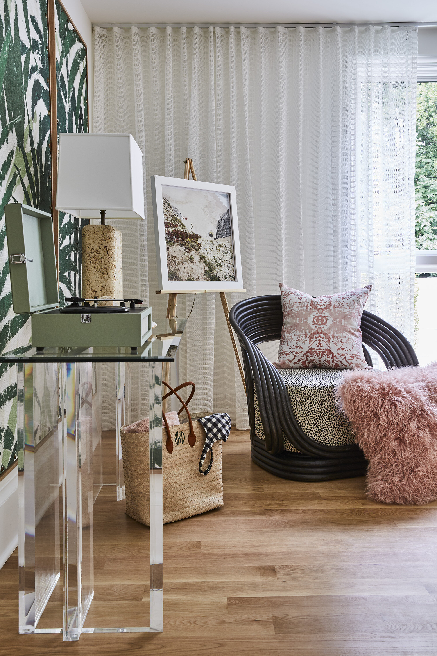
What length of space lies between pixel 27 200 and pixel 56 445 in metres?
0.99

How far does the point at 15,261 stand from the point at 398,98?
286cm

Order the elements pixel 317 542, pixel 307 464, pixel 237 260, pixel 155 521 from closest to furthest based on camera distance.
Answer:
pixel 155 521, pixel 317 542, pixel 307 464, pixel 237 260

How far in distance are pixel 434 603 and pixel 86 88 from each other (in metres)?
3.12

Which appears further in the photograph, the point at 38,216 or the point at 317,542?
the point at 317,542

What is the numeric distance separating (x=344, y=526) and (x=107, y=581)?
3.05 ft

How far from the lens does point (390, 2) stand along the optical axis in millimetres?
2896

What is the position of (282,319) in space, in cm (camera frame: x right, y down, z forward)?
(38, -5, 291)

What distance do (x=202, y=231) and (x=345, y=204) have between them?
105 cm

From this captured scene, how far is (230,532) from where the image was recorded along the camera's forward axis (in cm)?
188

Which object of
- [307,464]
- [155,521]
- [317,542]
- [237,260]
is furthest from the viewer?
[237,260]

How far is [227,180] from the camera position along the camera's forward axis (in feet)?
10.5

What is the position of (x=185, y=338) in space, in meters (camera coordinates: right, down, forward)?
(-0.22, 0.07, 3.23)

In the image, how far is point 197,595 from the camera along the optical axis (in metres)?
1.48

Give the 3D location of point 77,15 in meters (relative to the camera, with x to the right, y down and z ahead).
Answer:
(-0.80, -1.76, 2.74)

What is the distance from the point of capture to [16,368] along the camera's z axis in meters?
1.51

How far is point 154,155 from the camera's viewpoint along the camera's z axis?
3173 millimetres

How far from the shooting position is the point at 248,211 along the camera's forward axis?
10.4 ft

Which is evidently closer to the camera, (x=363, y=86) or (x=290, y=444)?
(x=290, y=444)

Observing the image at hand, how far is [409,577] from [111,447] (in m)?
1.22

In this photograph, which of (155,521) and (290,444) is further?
(290,444)

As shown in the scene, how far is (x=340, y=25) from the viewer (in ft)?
10.4

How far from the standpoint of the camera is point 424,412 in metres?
2.08
